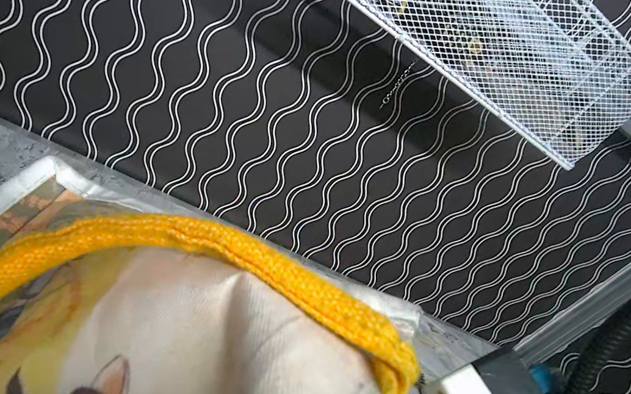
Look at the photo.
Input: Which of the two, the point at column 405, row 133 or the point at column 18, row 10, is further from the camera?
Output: The point at column 405, row 133 is further.
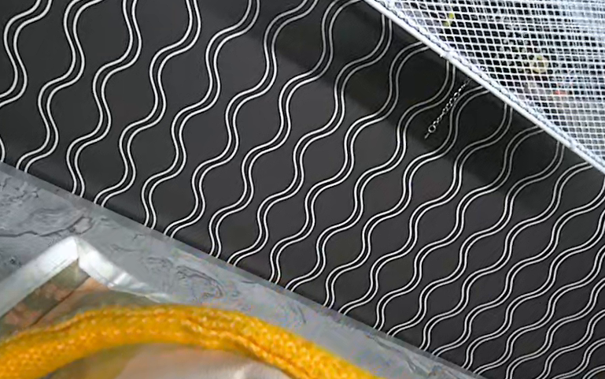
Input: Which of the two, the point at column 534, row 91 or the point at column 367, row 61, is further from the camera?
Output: The point at column 367, row 61 is further.
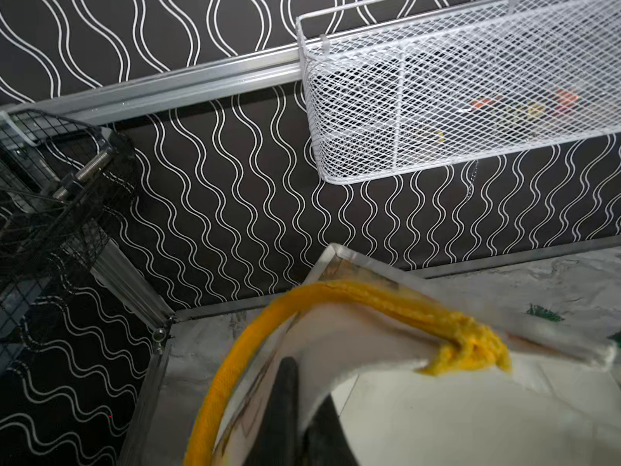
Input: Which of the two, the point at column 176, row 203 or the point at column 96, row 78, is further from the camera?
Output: The point at column 176, row 203 is further.
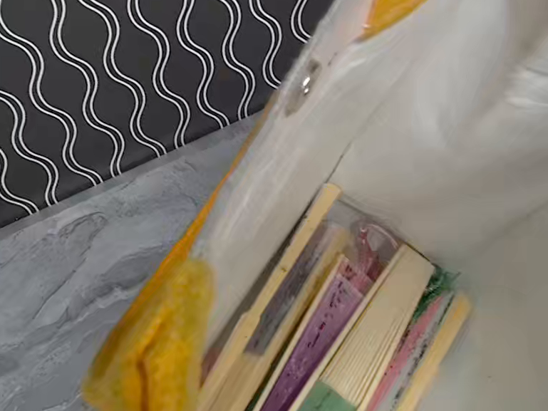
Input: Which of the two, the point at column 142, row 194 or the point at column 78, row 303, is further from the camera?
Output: The point at column 142, row 194 is further.
